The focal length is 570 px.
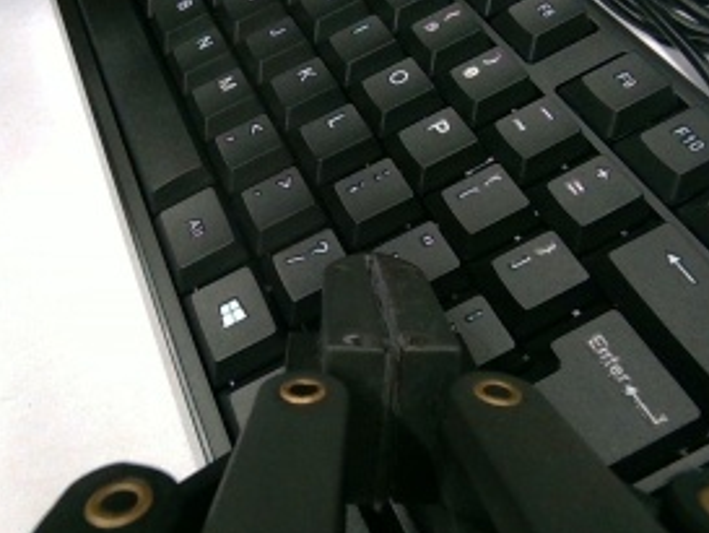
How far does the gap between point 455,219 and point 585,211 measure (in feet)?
0.082

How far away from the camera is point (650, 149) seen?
0.391 feet

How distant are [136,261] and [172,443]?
5.0 cm

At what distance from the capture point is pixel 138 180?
14.2 centimetres

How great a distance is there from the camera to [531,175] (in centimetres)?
12.4

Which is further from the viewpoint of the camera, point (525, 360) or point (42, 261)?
point (42, 261)

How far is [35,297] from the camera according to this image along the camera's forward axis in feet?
0.480

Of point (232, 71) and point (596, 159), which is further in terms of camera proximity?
point (232, 71)

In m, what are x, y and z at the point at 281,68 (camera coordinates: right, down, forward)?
(-0.019, -0.052, 0.147)

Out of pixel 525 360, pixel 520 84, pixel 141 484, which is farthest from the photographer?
pixel 520 84

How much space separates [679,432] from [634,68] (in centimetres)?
7.8

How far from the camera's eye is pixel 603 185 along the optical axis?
0.385 feet

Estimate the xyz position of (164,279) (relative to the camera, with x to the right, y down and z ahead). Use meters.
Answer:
(-0.044, 0.003, 0.127)

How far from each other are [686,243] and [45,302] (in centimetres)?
15.0

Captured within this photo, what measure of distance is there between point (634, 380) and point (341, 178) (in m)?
0.072

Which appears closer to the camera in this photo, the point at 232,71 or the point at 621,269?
the point at 621,269

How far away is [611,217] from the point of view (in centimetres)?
11.5

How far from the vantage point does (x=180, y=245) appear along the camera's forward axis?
4.99 inches

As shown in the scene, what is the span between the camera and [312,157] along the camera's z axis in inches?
5.20

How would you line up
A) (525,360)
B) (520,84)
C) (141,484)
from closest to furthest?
(141,484)
(525,360)
(520,84)

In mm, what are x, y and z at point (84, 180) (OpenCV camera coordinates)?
(-81, -26, 162)

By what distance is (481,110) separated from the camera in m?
0.131

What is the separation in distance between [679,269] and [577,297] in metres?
0.018
